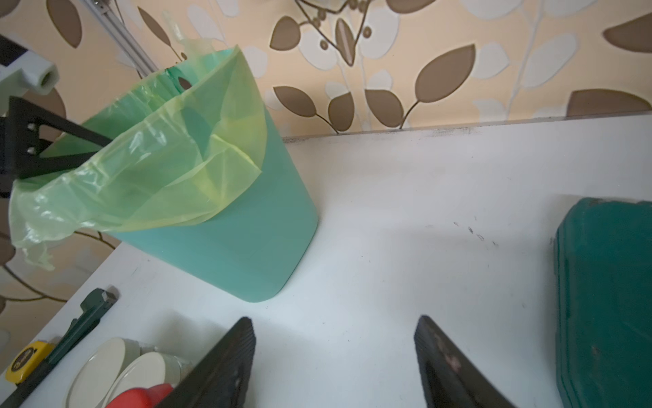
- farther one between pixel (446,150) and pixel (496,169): pixel (446,150)
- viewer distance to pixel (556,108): 14.9 inches
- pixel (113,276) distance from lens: 20.4 inches
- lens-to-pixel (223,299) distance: 14.9 inches
